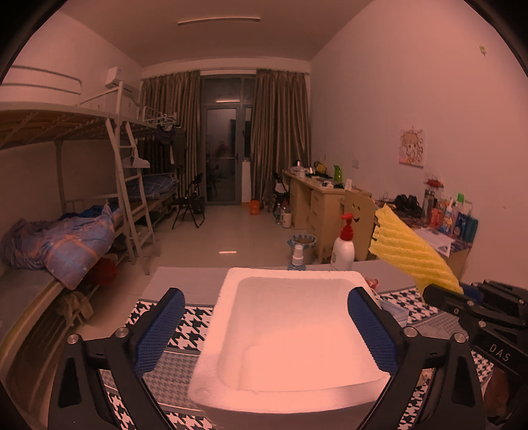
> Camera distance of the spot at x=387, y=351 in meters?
0.06 m
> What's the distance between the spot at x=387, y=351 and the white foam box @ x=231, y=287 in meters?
0.18 m
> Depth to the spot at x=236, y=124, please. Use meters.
3.49 m
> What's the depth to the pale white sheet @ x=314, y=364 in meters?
0.24 m
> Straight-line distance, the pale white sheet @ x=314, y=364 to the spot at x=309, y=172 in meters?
2.89 m
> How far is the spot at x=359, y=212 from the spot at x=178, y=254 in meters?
1.83 m
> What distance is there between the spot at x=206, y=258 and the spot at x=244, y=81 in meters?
3.38 m
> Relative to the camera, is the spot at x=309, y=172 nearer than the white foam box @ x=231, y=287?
no
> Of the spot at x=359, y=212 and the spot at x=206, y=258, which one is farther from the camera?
the spot at x=206, y=258
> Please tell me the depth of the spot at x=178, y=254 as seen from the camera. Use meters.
2.09 m
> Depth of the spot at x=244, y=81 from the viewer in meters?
3.19 m
